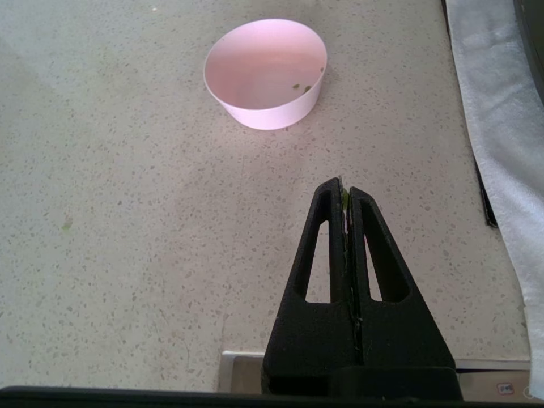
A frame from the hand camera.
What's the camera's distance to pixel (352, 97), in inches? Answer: Pixel (352, 97) sits about 14.7 inches away.
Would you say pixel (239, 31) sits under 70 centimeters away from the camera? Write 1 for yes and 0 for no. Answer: 1
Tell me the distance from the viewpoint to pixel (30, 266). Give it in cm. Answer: 35.4 centimeters from the camera.
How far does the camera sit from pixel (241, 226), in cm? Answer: It's 33.0 centimeters away.
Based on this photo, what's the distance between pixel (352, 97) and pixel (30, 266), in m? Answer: About 0.345 meters apart.
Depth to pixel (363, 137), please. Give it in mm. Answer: Somewhere near 348 millimeters.
